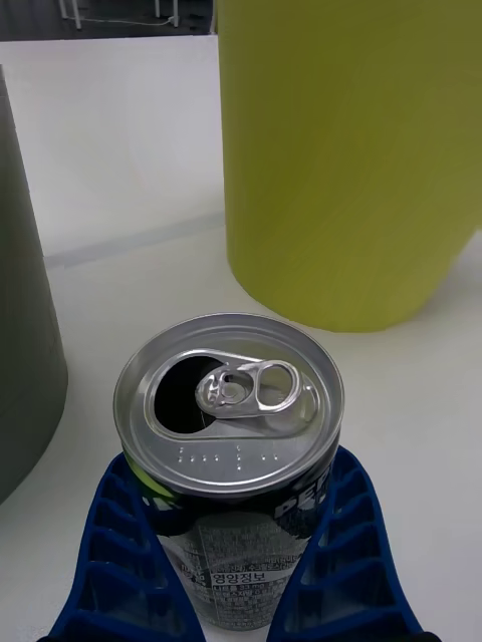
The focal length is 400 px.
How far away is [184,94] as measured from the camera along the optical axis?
0.553 meters

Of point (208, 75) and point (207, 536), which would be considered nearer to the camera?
point (207, 536)

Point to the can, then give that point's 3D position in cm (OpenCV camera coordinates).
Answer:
[231,421], at (-0.2, 2.4, 9.6)

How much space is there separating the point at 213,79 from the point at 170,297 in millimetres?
496

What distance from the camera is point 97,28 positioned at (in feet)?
8.546

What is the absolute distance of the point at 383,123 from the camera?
0.157 metres

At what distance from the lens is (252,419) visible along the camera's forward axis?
3.78 inches

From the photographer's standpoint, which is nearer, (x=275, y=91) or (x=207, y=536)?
(x=207, y=536)

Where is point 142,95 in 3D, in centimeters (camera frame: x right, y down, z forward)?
(-13.4, -31.2, 53.6)

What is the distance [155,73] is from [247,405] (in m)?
0.669

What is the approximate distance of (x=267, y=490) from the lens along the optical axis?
85mm

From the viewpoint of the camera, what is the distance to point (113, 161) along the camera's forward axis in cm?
40.2

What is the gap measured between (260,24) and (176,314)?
16.1cm

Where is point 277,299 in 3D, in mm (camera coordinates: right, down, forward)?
(25, -15, 257)

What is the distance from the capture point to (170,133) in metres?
0.458

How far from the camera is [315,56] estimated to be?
0.150m

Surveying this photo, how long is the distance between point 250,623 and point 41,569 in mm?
85

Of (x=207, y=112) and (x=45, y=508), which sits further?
(x=207, y=112)
